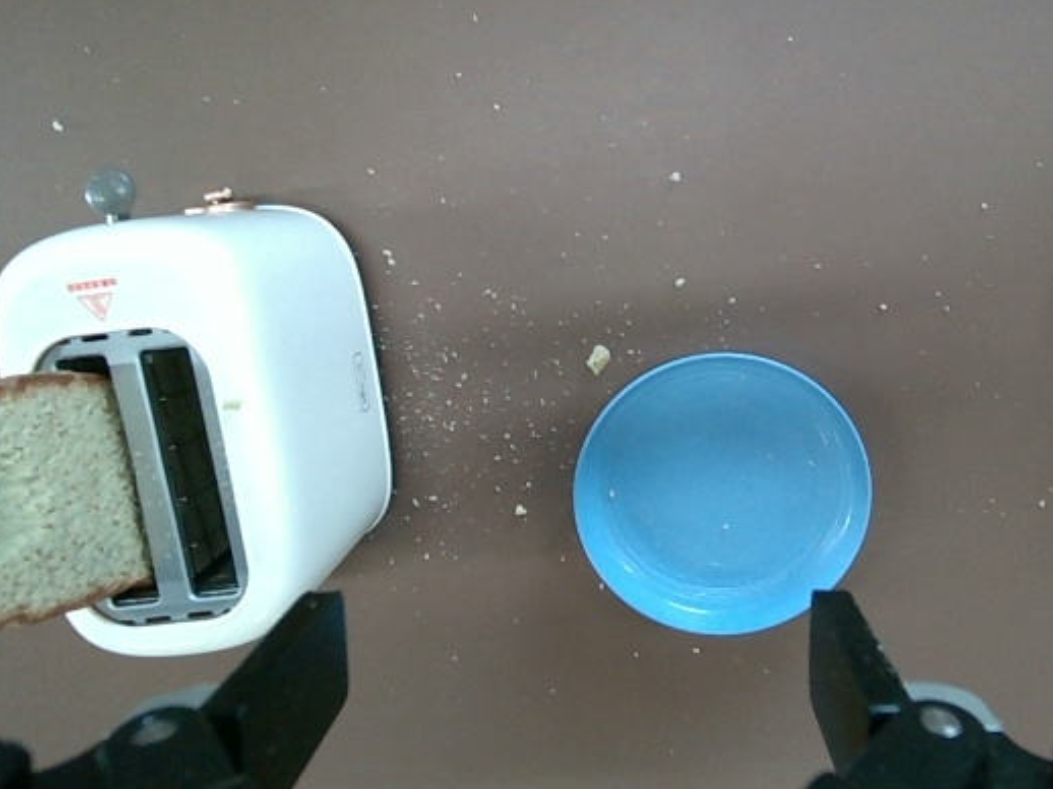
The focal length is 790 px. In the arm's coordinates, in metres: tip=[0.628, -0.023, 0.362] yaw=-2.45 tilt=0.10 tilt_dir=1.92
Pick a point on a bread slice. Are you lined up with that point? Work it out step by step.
Bread slice: at (57, 513)
Where the gripper would land: (634, 304)
Offset right in the image ≈ -0.255 m
Offset up in the image ≈ -0.059 m
Image right, in the arm's axes = (cos(yaw), sin(yaw)) = (cos(-2.45), sin(-2.45)) = (-0.770, -0.638)
Image up, in the arm's axes = (-sin(yaw), cos(yaw)) = (0.638, -0.770)
Move = offset right × image right + offset up × image up = -0.255 × (-0.770, -0.638) + (-0.059) × (0.638, -0.770) = (0.159, 0.208) m
Target = tip + move = (0.628, -0.023) + (0.159, 0.208) = (0.787, 0.185) m
Distance to move = √(0.159² + 0.208²) = 0.262 m
Lined up (within 0.02 m)? 0.262 ≥ 0.02, so no
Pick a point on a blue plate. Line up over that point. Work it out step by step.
Blue plate: at (720, 478)
Where the gripper would land: (634, 304)
Offset right in the image ≈ 0.058 m
Offset up in the image ≈ -0.121 m
Image right, in the arm's axes = (cos(yaw), sin(yaw)) = (cos(-2.45), sin(-2.45)) = (-0.770, -0.638)
Image up, in the arm's axes = (-sin(yaw), cos(yaw)) = (0.638, -0.770)
Move = offset right × image right + offset up × image up = 0.058 × (-0.770, -0.638) + (-0.121) × (0.638, -0.770) = (-0.122, 0.056) m
Target = tip + move = (0.628, -0.023) + (-0.122, 0.056) = (0.506, 0.033) m
Distance to move = √((-0.122)² + 0.056²) = 0.134 m
Lined up to begin with (within 0.02 m)? 0.134 ≥ 0.02, so no
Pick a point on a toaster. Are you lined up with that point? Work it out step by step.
Toaster: at (220, 312)
Where the gripper would land: (634, 304)
Offset right in the image ≈ -0.191 m
Offset up in the image ≈ 0.026 m
Image right, in the arm's axes = (cos(yaw), sin(yaw)) = (cos(-2.45), sin(-2.45)) = (-0.770, -0.638)
Image up, in the arm's axes = (-sin(yaw), cos(yaw)) = (0.638, -0.770)
Move = offset right × image right + offset up × image up = -0.191 × (-0.770, -0.638) + 0.026 × (0.638, -0.770) = (0.164, 0.102) m
Target = tip + move = (0.628, -0.023) + (0.164, 0.102) = (0.792, 0.079) m
Distance to move = √(0.164² + 0.102²) = 0.193 m
Lined up (within 0.02 m)? 0.193 ≥ 0.02, so no
